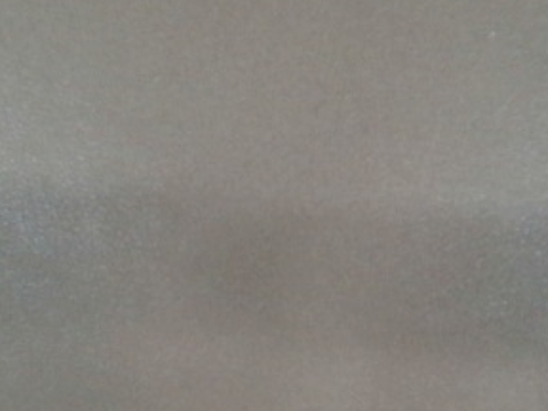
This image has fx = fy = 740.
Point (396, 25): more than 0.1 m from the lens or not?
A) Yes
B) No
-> A
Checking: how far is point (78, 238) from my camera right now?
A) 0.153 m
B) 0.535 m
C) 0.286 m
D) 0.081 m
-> A
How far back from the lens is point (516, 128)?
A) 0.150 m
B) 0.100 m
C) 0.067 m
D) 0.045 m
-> A
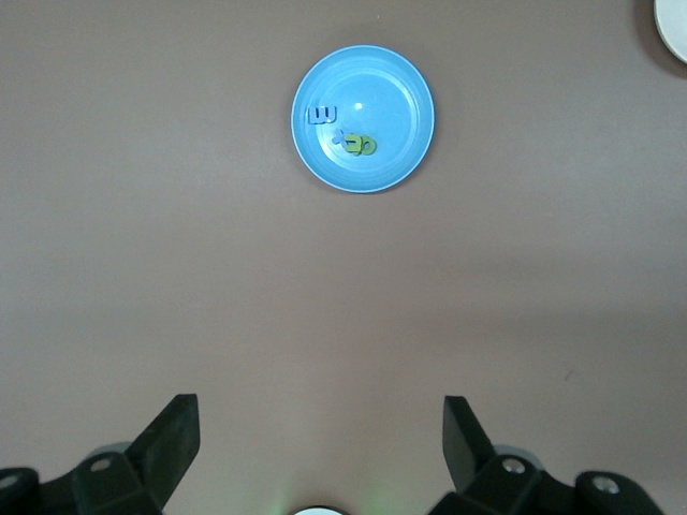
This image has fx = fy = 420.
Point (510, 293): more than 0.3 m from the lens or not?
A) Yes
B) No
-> A
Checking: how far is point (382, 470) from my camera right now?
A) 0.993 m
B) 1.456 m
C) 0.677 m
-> C
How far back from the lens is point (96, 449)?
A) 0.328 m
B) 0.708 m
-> B
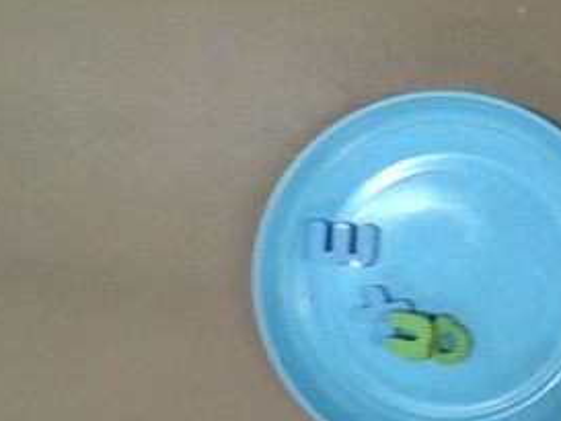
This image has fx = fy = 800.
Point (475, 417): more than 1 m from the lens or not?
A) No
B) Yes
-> A
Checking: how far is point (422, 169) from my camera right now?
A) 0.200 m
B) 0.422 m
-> B
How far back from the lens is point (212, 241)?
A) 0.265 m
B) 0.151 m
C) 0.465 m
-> C
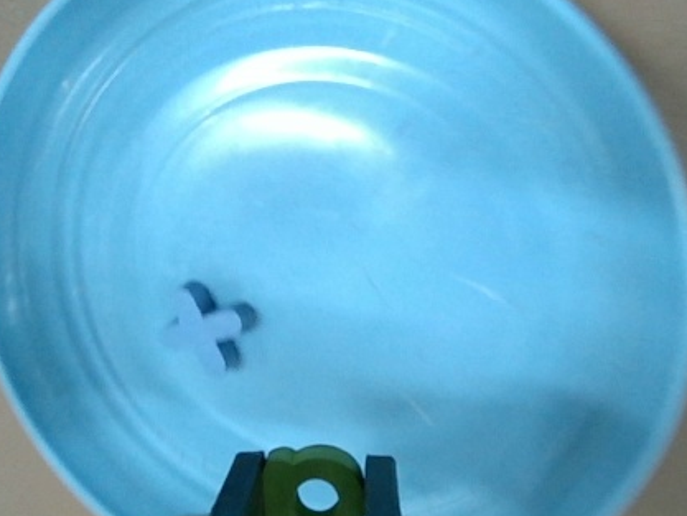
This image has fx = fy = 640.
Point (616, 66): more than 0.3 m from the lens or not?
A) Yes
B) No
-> B
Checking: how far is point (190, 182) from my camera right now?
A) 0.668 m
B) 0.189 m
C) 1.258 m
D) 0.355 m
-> B
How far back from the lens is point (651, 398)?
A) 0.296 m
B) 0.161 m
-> B
